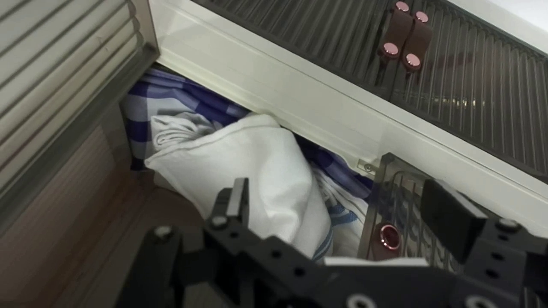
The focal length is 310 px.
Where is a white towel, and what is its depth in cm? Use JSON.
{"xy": [251, 150], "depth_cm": 24.2}
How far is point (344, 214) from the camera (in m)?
0.302
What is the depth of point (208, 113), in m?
0.273
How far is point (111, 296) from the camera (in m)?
0.406
